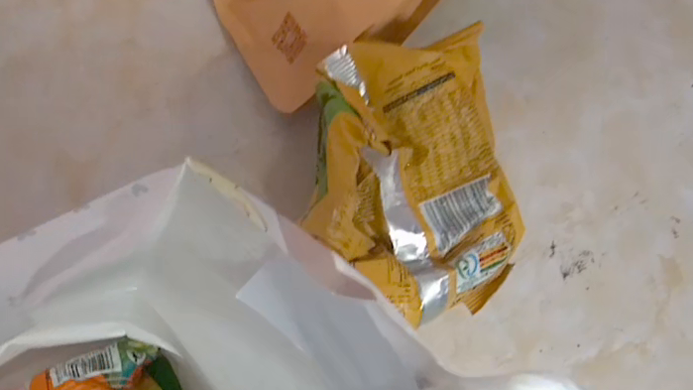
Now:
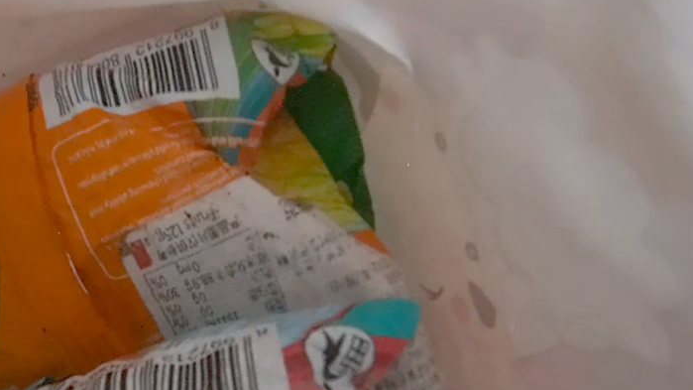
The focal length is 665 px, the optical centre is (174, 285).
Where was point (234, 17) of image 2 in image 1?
[119, 342]
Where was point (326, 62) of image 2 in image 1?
[158, 354]
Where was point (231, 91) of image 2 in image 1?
[118, 369]
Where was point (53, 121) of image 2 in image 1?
[56, 384]
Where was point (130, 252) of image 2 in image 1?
out of view
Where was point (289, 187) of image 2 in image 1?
out of view
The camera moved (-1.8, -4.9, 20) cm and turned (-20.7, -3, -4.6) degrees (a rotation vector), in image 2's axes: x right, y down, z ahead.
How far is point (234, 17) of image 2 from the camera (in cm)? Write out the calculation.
Match in image 1: (119, 342)
Lens distortion: small, but non-square pixels can throw off triangulation
Depth ≈ 11.6 cm
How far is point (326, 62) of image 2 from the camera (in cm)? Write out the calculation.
Match in image 1: (158, 354)
Lens distortion: small, but non-square pixels can throw off triangulation
Depth ≈ 12.2 cm
